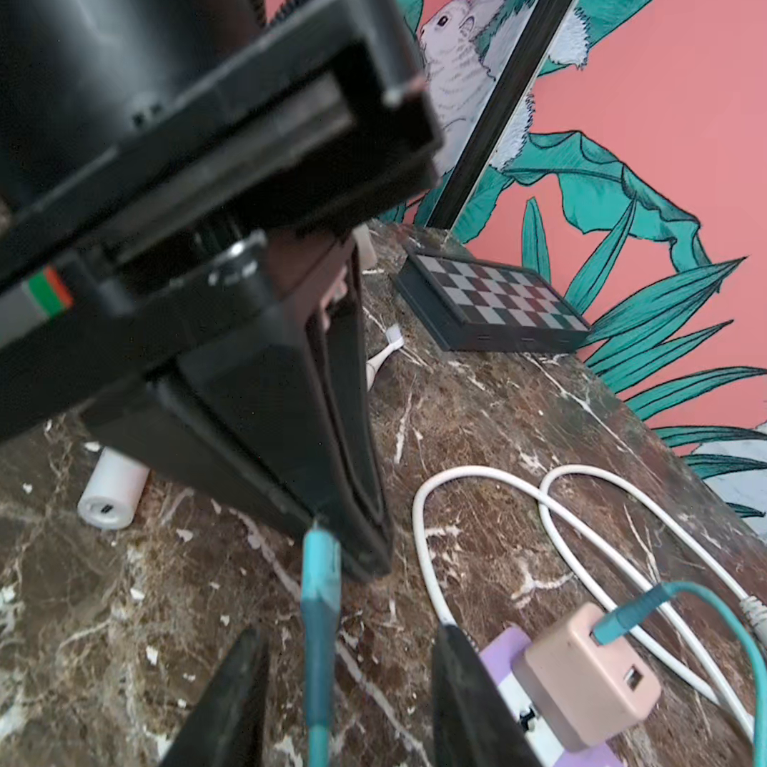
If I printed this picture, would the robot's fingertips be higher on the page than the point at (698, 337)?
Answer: No
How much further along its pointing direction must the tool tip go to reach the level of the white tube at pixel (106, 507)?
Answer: 11.3 cm
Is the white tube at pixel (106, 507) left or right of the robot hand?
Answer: Left
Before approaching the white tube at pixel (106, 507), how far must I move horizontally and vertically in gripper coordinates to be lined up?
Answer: 11.5 cm left, 6.7 cm down
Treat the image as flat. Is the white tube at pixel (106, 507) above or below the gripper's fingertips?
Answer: Above
